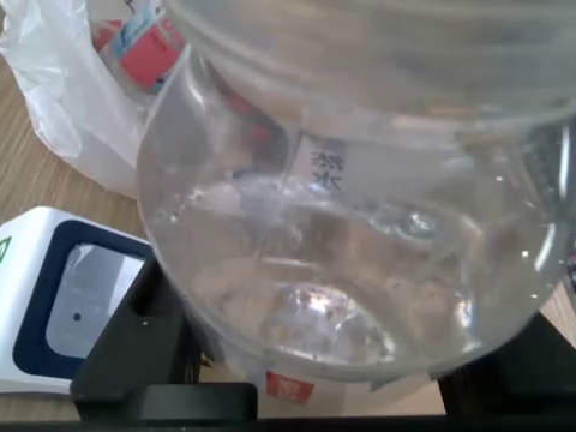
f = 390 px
Seen from the camera, of the shopping bag at [67, 108] and the surface at [130, 84] the further one is the surface at [130, 84].
The surface at [115, 123] has a depth from the camera of 10.5 inches.
In this image, the depth of the surface at [156, 45] is roughly 11.5 inches.
The shopping bag at [67, 108] lies at a distance from the surface at [55, 36] of about 1.9 inches.
As far as I can tell, the surface at [67, 83] is 9.5 inches from the camera.
The distance from the camera to the surface at [133, 54] is 11.7 inches.
